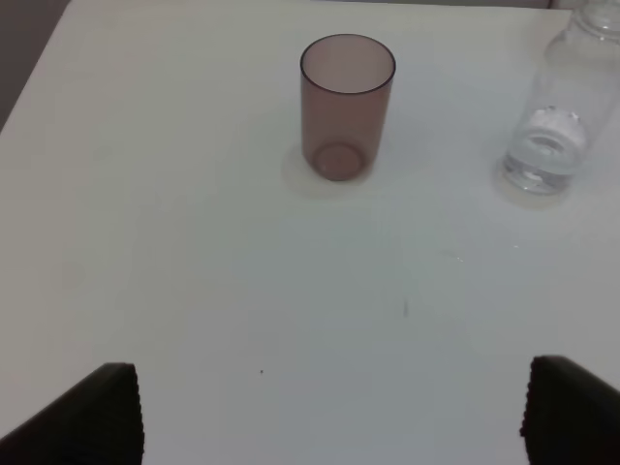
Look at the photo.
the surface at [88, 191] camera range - 17.5 in
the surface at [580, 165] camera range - 17.3 in
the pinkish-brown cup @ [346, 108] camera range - 15.5 in
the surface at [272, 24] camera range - 23.3 in
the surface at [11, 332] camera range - 14.6 in
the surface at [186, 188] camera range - 17.7 in
